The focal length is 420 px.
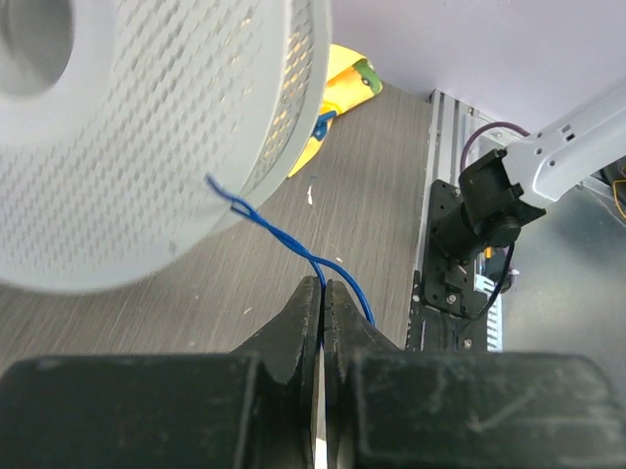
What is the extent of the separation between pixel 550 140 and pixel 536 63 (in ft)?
1.112

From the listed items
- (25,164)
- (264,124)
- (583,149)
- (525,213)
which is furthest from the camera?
(525,213)

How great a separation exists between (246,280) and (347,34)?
45.7 centimetres

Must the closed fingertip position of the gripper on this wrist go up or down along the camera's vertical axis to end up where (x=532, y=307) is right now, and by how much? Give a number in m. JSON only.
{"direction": "down", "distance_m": 0.079}

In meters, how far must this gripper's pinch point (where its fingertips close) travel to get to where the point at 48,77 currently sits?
0.124

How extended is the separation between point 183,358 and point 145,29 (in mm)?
125

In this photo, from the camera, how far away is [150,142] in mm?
139

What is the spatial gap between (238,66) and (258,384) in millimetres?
109

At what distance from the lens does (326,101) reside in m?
0.585

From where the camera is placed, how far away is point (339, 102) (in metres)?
0.593

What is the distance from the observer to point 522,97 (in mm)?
693

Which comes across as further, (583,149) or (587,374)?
(583,149)

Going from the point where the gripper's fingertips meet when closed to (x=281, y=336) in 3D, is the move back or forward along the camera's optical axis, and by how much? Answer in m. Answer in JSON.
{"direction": "back", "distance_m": 0.057}

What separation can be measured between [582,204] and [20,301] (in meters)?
0.799

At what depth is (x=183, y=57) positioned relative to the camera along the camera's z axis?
0.129 meters

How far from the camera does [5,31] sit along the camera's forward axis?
0.156 metres

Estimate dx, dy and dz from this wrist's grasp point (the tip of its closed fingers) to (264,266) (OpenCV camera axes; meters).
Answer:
(-0.054, 0.015, 0.303)

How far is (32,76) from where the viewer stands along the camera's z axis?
15.6cm

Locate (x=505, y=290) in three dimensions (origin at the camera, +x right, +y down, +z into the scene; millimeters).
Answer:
(256, 75, 552)

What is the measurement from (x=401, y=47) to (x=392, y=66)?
0.122 feet

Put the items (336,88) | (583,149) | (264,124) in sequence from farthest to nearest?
(336,88), (583,149), (264,124)

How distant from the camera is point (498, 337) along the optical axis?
0.508 metres

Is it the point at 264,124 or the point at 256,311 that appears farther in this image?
the point at 256,311

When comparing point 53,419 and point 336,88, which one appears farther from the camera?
point 336,88

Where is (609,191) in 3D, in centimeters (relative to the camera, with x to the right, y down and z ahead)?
(54.9, -8.0, 75.6)

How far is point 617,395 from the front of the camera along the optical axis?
52.8cm

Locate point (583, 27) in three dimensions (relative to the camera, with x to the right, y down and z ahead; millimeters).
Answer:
(385, -295, 584)
